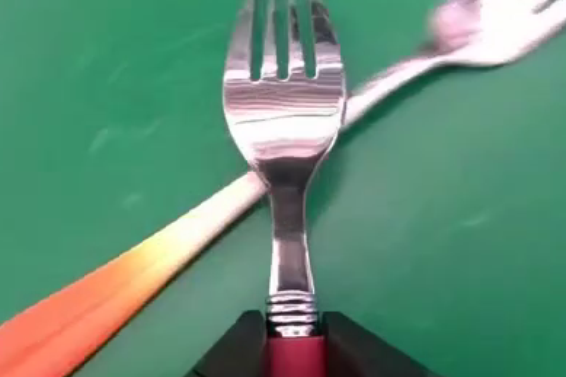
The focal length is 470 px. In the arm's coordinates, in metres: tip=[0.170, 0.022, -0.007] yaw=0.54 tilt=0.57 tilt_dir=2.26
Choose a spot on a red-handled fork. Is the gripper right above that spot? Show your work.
Red-handled fork: at (288, 204)
Where the gripper would land: (295, 334)
Gap right in the image ~ -0.001 m
Gap up in the image ~ 0.027 m
Image right, in the arm's axes = (cos(yaw), sin(yaw)) = (cos(0.54), sin(0.54)) = (0.858, 0.514)
Image up, in the arm's axes = (-sin(yaw), cos(yaw)) = (-0.514, 0.858)
Move = gap right * image right + gap up * image up = -0.001 * (0.858, 0.514) + 0.027 * (-0.514, 0.858) = (-0.015, 0.023) m
Target = tip + move = (0.170, 0.022) + (-0.015, 0.023) = (0.155, 0.045) m
Length of the move = sqrt((-0.015)**2 + 0.023**2) = 0.027 m
Lined up (within 0.02 m)? 0.027 >= 0.02, so no
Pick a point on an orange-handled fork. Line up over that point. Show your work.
Orange-handled fork: at (124, 284)
Where the gripper would land: (295, 334)
Gap right in the image ~ -0.042 m
Gap up in the image ~ 0.012 m
Image right, in the arm's axes = (cos(yaw), sin(yaw)) = (cos(0.54), sin(0.54)) = (0.858, 0.514)
Image up, in the arm's axes = (-sin(yaw), cos(yaw)) = (-0.514, 0.858)
Move = gap right * image right + gap up * image up = -0.042 * (0.858, 0.514) + 0.012 * (-0.514, 0.858) = (-0.042, -0.011) m
Target = tip + move = (0.170, 0.022) + (-0.042, -0.011) = (0.128, 0.011) m
Length of the move = sqrt((-0.042)**2 + (-0.011)**2) = 0.043 m
Lined up already (within 0.02 m)? 0.043 >= 0.02, so no
